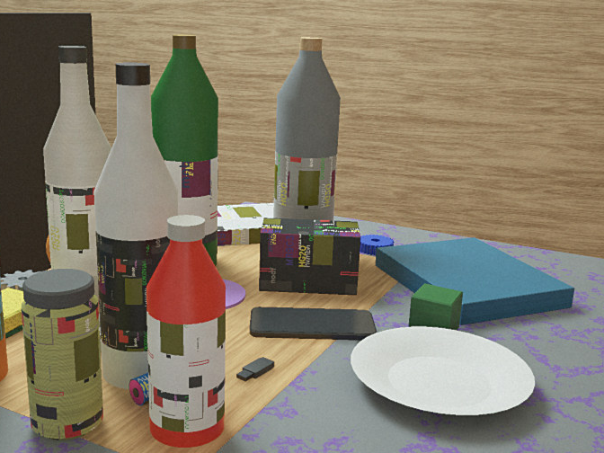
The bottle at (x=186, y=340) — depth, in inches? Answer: 22.6 in
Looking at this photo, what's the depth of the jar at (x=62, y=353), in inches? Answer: 22.7 in
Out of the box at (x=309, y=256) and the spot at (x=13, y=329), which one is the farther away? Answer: The box at (x=309, y=256)
